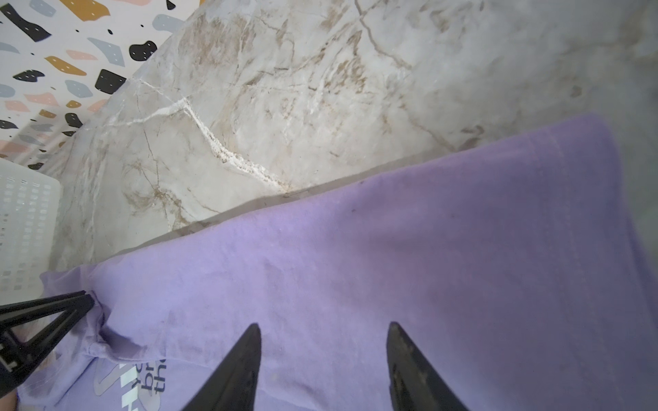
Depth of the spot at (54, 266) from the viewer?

Approx. 387 mm.

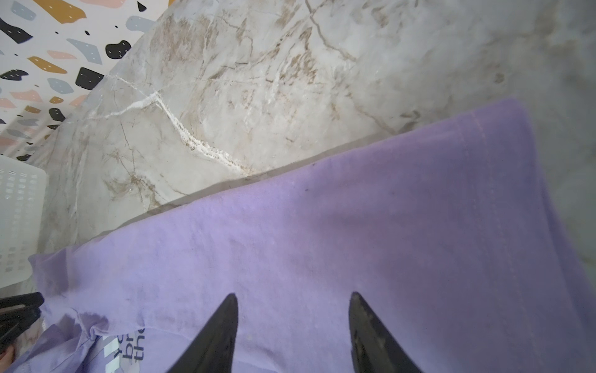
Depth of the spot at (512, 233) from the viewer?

Approx. 91 mm.

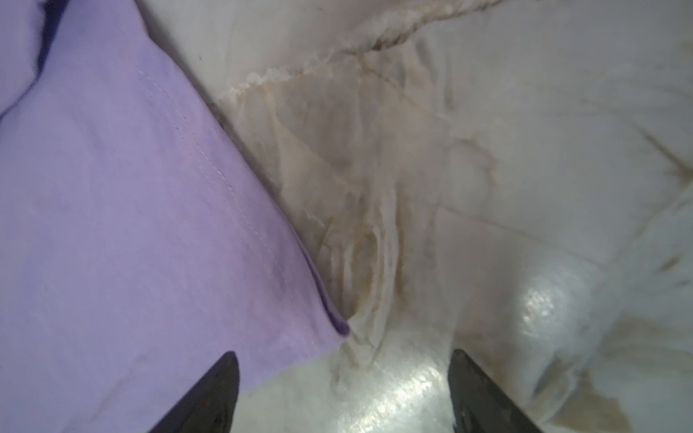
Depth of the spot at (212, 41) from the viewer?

Approx. 114 mm.

